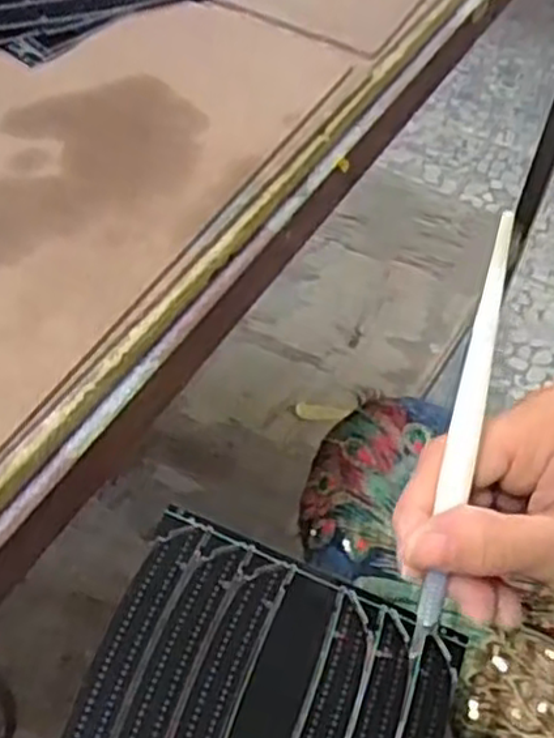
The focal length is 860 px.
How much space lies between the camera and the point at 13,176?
1.166ft

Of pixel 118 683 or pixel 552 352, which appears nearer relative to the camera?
pixel 118 683

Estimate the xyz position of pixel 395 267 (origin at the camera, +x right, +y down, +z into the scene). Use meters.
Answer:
(0.143, -0.119, 1.068)

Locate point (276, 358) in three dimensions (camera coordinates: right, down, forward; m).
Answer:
(-0.001, -0.009, 0.972)

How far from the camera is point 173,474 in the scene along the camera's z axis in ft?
2.827

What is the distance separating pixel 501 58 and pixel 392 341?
3.159 ft

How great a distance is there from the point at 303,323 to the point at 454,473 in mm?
731

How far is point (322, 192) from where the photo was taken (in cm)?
39.7

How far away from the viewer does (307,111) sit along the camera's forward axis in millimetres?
396

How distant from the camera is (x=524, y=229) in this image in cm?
108.8

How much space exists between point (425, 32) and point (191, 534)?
292mm

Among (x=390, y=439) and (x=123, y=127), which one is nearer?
(x=123, y=127)

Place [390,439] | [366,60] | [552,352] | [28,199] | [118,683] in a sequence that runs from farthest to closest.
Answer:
[552,352] → [390,439] → [366,60] → [28,199] → [118,683]

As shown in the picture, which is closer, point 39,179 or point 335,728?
point 335,728

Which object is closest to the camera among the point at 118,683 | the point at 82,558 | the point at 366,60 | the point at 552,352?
the point at 118,683

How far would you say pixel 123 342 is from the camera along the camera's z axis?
1.022 feet

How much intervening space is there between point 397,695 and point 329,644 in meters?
0.029

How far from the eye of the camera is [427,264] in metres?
1.066

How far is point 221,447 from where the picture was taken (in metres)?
0.894

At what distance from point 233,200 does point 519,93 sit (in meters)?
1.470

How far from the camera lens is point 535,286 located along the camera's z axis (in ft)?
4.554

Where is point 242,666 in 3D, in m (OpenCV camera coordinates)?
(-0.012, 0.102, 0.284)

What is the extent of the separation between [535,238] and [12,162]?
48.56 inches
